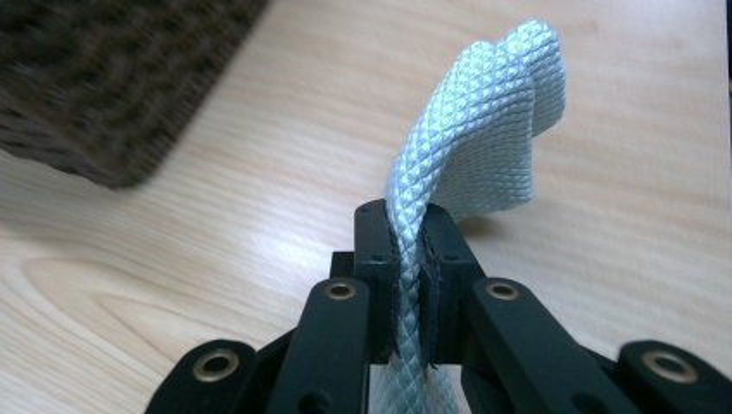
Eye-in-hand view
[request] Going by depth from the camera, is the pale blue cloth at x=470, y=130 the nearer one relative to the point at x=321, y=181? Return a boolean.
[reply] true
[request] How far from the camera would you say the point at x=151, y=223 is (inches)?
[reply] about 6.5 inches
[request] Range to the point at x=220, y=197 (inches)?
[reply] about 6.7 inches
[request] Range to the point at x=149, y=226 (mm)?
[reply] about 165 millimetres
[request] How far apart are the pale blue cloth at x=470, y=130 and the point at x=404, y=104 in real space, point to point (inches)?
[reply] about 4.1 inches
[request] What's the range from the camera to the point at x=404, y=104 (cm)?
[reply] about 18.9 centimetres
